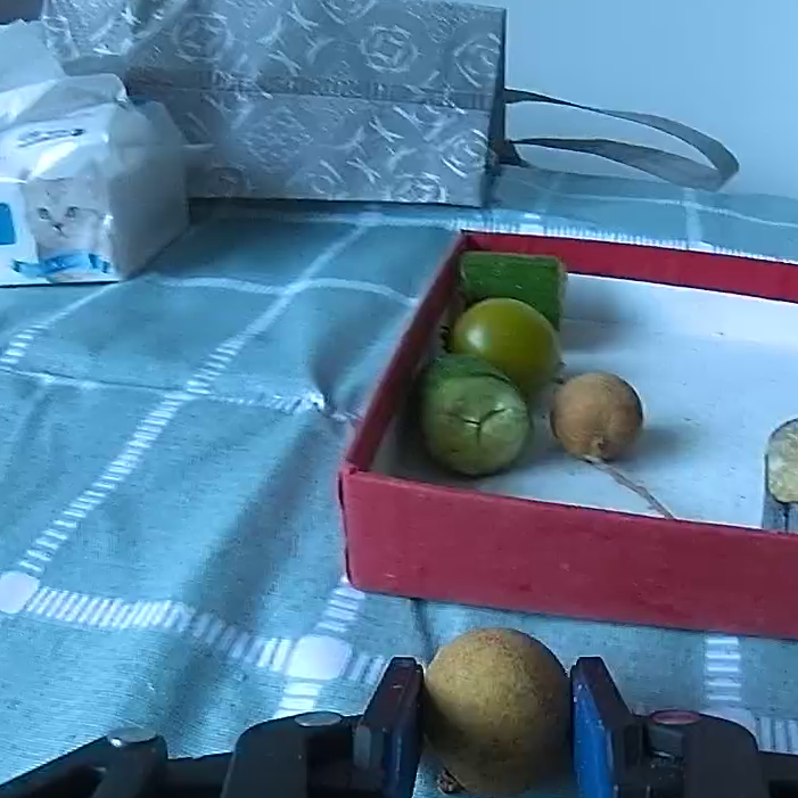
- Can I get the width of the round brown fruit located at [595, 412]?
A: 0.027 metres
B: 0.015 metres
- A: 0.027 metres
- Which one is deeper in the image, the round brown fruit located at [595, 412] or the grey gift bag?
A: the round brown fruit
B: the grey gift bag
- B: the grey gift bag
- Pick the nearer of the yellow-green fruit located at [494, 721] and the red box.
A: the red box
B: the yellow-green fruit
- B: the yellow-green fruit
- What's the distance between the red box located at [437, 541] and the round brown fruit located at [595, 412]?
A: 0.148 metres
B: 0.075 metres
C: 0.038 metres
D: 0.290 metres
- B: 0.075 metres
